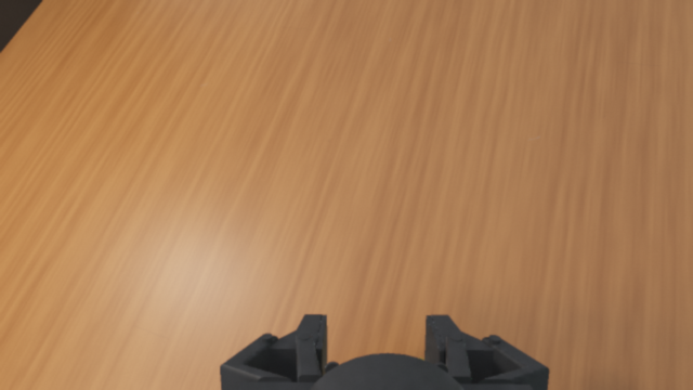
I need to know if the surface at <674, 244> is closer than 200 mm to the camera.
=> Nope
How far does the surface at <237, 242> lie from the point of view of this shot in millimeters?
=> ~293 mm
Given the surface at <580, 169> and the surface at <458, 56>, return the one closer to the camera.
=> The surface at <580, 169>
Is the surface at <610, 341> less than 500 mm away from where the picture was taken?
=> Yep
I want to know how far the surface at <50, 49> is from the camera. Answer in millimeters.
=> ~435 mm
